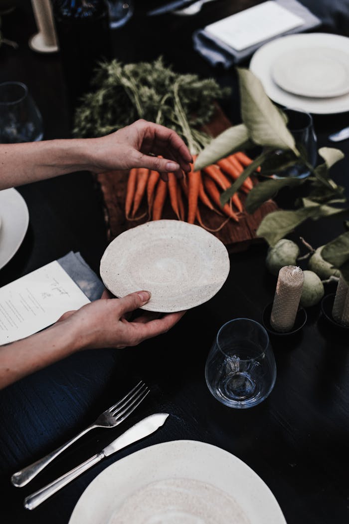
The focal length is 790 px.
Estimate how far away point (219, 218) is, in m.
1.189
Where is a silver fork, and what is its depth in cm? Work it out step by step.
Location: (99, 422)
Edges: (13, 484), (148, 389)
Span in the image = √((148 − 13)² + (484 − 389)²) = 165 px
Physical span ≈ 19.7 cm
Distance = focal length × physical span ÷ span in the image = 790 × 19.7 ÷ 165 = 94.3 cm
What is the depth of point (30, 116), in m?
1.319
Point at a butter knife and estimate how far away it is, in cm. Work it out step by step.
Location: (107, 450)
Edges: (24, 506), (167, 412)
Span in the image = √((167 − 24)² + (506 − 412)²) = 171 px
Physical span ≈ 19.7 cm
Distance = focal length × physical span ÷ span in the image = 790 × 19.7 ÷ 171 = 91.0 cm
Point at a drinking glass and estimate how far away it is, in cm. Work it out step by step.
Location: (241, 365)
Edges: (239, 407), (244, 318)
Span in the image = √((244 − 239)² + (407 − 318)²) = 89 px
Physical span ≈ 10.6 cm
Distance = focal length × physical span ÷ span in the image = 790 × 10.6 ÷ 89 = 94.1 cm
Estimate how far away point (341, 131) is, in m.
1.342
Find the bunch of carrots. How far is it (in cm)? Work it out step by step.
Location: (188, 191)
Edges: (126, 199), (252, 181)
Span in the image = √((252 − 126)² + (199 − 181)²) = 127 px
Physical span ≈ 19.4 cm
Distance = focal length × physical span ÷ span in the image = 790 × 19.4 ÷ 127 = 120.7 cm
